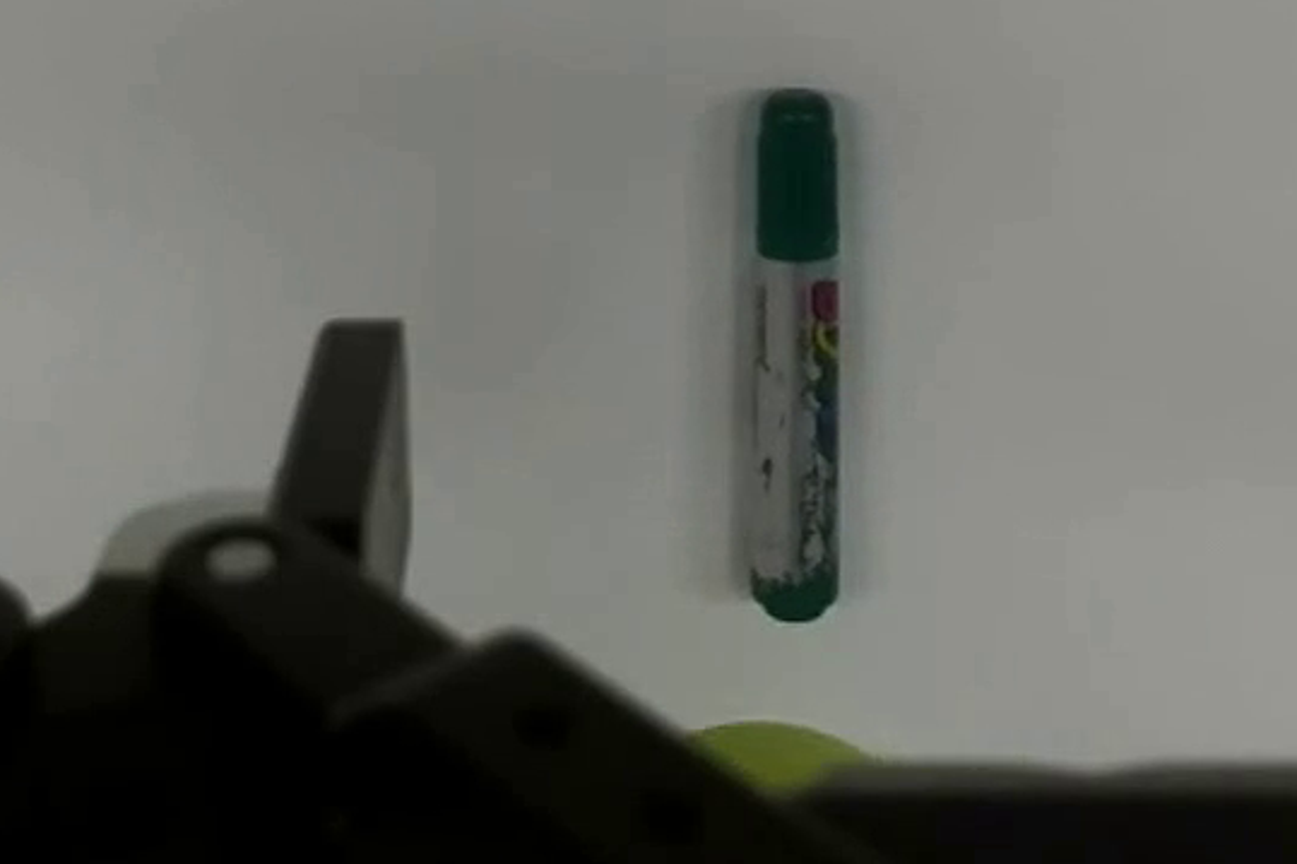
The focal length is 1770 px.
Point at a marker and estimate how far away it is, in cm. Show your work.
Position in the image: (792, 391)
Endpoints: (792, 90), (792, 619)
Size in the image = 619 - 90 = 529 px
Actual size ≈ 11.9 cm
Distance = focal length * actual size / size in the image = 1770 * 11.9 / 529 = 39.8 cm
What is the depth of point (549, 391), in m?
0.390
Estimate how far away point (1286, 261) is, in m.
0.385
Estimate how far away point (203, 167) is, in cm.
37.1
